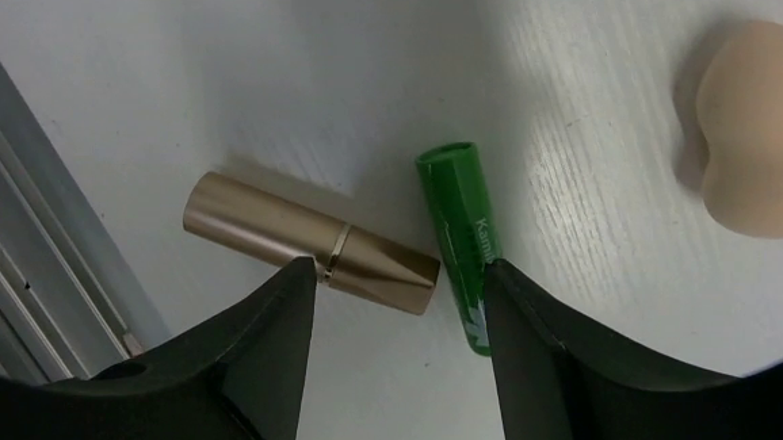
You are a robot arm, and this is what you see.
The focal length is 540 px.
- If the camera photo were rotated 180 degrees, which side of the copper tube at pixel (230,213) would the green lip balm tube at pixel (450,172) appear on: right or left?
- Left.
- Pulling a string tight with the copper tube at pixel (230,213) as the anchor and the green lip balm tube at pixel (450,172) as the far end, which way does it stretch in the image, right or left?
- Right.
